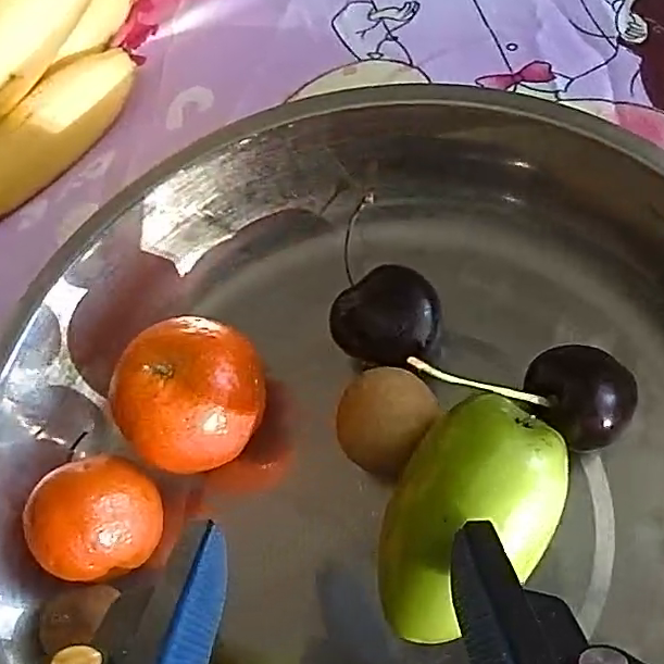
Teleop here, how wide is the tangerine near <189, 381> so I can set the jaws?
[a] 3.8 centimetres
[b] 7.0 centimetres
a

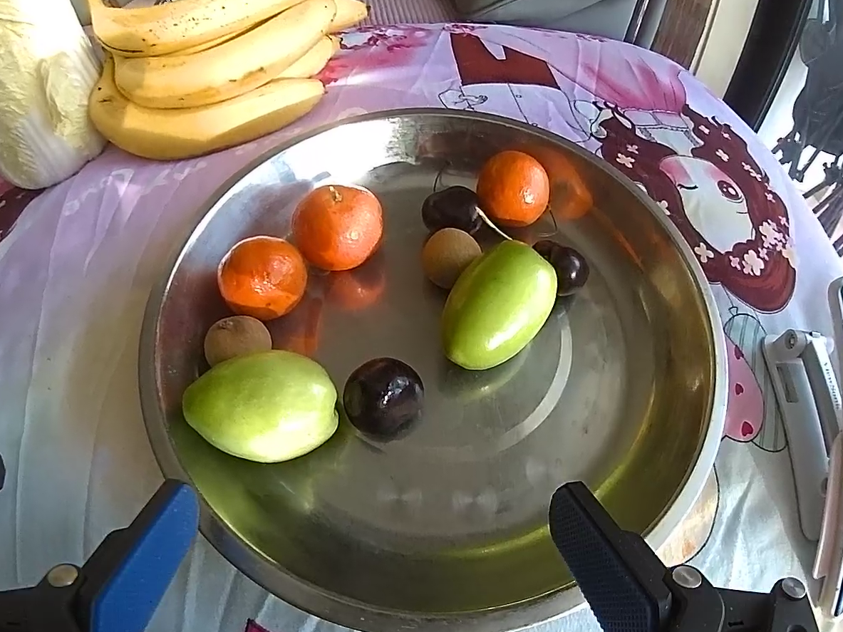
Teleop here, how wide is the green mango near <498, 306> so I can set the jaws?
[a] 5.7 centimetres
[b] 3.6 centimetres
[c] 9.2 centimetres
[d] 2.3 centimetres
b

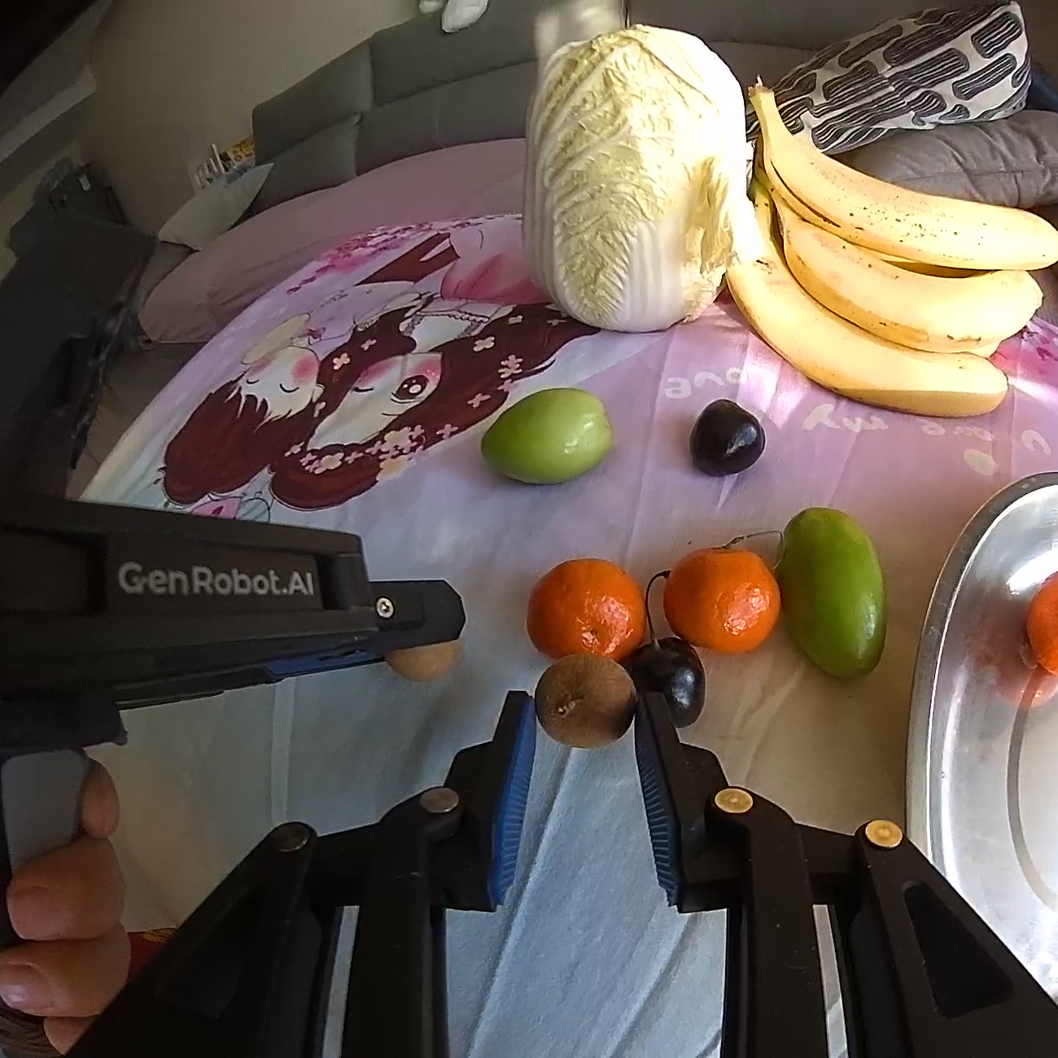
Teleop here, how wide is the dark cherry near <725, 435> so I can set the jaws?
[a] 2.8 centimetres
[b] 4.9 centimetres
a

